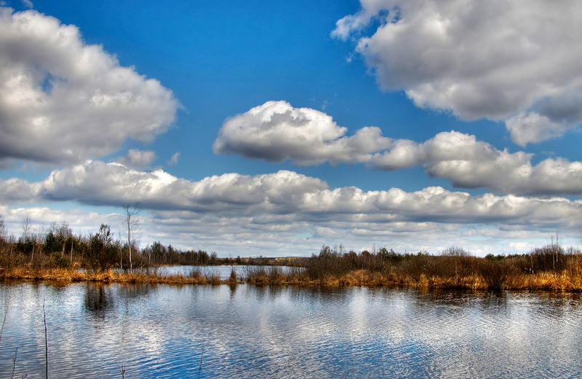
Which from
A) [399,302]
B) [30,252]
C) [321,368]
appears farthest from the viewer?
[30,252]

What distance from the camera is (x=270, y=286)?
151 feet

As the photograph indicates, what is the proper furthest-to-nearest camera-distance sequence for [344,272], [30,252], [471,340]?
[30,252] > [344,272] > [471,340]

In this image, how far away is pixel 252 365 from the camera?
13.8 m

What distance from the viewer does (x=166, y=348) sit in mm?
16078

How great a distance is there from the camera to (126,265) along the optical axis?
53.5 meters

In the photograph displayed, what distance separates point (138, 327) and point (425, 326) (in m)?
14.7

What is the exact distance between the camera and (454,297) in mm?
35438

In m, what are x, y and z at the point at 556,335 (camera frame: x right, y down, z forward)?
(12.61, 6.92, 19.33)

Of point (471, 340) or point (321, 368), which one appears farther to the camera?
point (471, 340)

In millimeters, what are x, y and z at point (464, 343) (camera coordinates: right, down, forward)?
(7518, 6667, 17656)

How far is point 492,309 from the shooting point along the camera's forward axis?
92.2 feet

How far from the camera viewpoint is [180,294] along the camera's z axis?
35.6 m

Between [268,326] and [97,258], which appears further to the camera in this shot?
[97,258]

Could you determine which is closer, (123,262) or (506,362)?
(506,362)

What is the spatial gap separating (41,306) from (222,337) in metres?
13.8

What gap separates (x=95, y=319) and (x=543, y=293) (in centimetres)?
3849

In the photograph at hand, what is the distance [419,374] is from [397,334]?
258 inches

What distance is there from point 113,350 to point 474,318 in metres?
19.6

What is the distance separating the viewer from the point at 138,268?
166 ft

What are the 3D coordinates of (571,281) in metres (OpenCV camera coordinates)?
(27.85, 9.14, 40.47)

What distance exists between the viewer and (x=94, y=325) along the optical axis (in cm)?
1994

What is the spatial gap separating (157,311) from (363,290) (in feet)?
76.1
